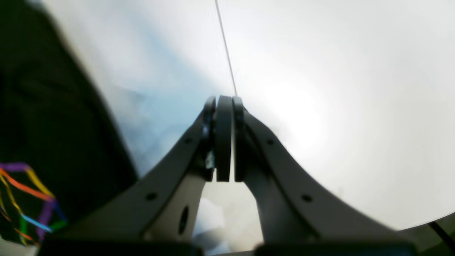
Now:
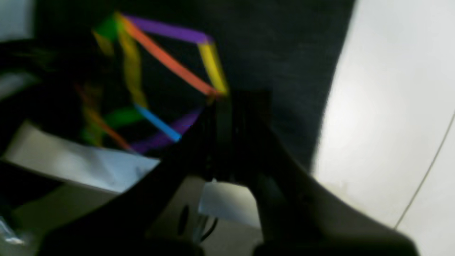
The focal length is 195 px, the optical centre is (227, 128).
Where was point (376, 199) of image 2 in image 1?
[236, 202]
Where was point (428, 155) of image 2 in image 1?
hidden
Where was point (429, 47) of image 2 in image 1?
[200, 101]
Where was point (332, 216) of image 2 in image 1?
on the gripper
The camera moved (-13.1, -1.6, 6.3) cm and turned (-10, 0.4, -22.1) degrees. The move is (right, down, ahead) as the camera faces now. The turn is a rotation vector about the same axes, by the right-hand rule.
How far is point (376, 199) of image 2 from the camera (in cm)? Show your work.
Same point in image 1: (236, 202)
Lens distortion: small
Corrected for the turn = (236, 202) rotated by (10, -0.4, 22.1) degrees = (213, 164)
Disparity in x = 213 - 376 = -163 px
Pixels from centre = 213 - 227 = -14 px
Depth = (focal length · move right - pixels from centre · move ahead) / disparity = (195 · (-13.1) - (-14) · 6.3) / (-163) = (-2554.5 - (-88.2)) / (-163) = -2466.3 / (-163) = 15.1 cm
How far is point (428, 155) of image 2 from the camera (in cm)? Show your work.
Same point in image 1: hidden, so can't triangulate
Depth by eye ≈ 13.4 cm
